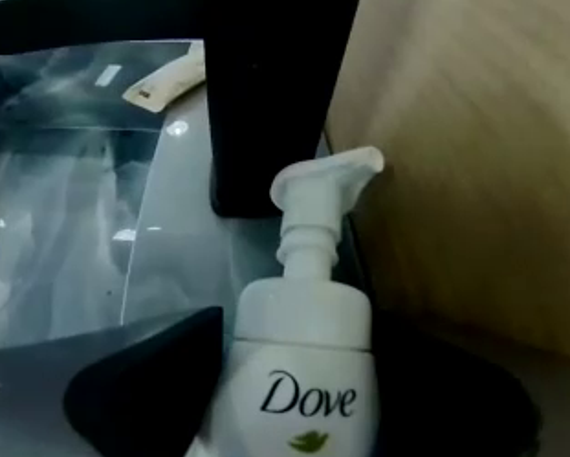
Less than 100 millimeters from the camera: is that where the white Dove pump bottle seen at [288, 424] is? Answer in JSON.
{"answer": true}
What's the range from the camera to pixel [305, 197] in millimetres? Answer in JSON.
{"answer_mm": 99}
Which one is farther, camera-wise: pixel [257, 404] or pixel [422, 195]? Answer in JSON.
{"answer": "pixel [422, 195]"}
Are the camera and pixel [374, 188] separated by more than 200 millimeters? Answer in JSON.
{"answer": false}
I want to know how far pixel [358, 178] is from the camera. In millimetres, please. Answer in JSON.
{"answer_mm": 102}
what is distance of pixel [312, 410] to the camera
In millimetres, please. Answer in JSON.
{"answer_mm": 70}
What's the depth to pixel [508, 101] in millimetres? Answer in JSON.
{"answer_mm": 53}
